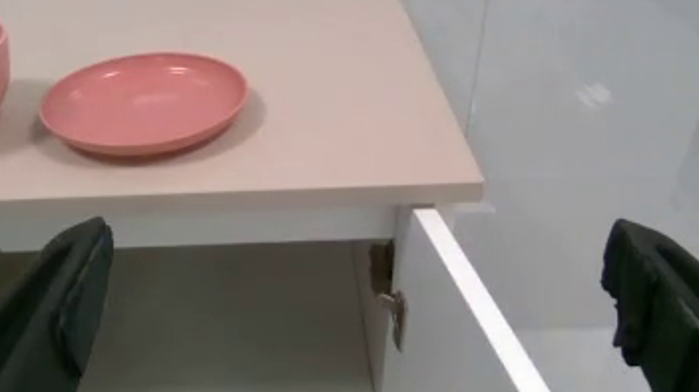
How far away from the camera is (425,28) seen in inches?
41.18

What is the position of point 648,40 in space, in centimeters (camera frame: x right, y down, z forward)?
(48.0, -24.8, 109.8)

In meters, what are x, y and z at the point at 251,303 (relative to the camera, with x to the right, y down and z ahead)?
(-0.134, 0.147, 0.860)

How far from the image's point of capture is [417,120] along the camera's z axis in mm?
551

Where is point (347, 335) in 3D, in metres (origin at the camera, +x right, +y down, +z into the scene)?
(-0.005, 0.181, 0.822)

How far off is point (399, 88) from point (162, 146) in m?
0.224

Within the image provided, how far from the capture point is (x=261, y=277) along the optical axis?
2.944 feet

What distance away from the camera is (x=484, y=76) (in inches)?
43.60

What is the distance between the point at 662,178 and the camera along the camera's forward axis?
4.171ft

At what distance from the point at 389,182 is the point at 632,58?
2.631 feet

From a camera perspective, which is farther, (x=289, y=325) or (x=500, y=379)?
(x=289, y=325)

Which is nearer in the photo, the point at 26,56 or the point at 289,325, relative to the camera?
the point at 26,56

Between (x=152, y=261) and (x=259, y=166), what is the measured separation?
19.34 inches

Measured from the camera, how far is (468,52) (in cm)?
108.1

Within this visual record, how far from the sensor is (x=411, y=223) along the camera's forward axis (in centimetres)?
49.2

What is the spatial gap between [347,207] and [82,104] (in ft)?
0.856

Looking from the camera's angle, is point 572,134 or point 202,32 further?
point 572,134

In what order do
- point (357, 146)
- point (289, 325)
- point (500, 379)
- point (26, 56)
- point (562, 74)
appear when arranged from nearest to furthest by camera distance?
point (500, 379) < point (357, 146) < point (26, 56) < point (289, 325) < point (562, 74)

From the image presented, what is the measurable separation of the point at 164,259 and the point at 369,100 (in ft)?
1.561

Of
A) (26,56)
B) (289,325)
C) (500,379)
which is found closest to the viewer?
(500,379)

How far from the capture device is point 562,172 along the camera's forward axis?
4.074 ft

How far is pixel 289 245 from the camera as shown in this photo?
3.115 ft

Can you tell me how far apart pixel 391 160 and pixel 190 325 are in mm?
449
